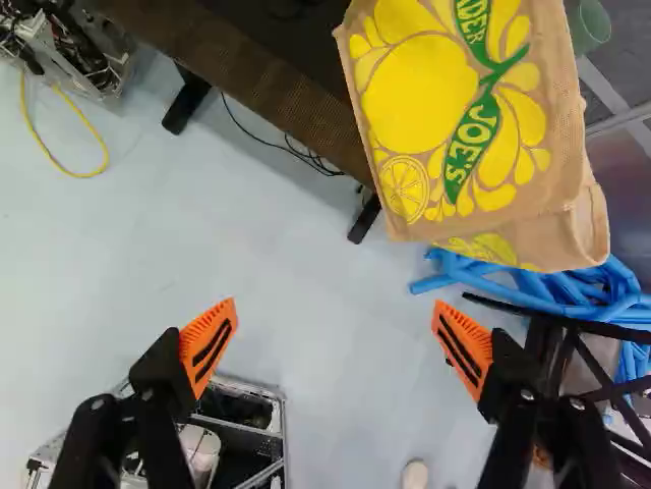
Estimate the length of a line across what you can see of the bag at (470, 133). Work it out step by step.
True span: about 31.2 cm
Edges: (366, 155), (584, 110)
Span in pixels = sqrt((584 - 366)^2 + (155 - 110)^2) = 223 px
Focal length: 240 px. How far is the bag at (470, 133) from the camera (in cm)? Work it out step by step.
Distance = focal length * true span / span in pixels = 240 * 31.2 / 223 = 33.6 cm
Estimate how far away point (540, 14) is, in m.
0.243
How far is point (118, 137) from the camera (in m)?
0.929
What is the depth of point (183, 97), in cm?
93.6
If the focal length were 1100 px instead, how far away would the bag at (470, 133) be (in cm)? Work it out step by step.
Distance = focal length * true span / span in pixels = 1100 * 31.2 / 223 = 153.9 cm
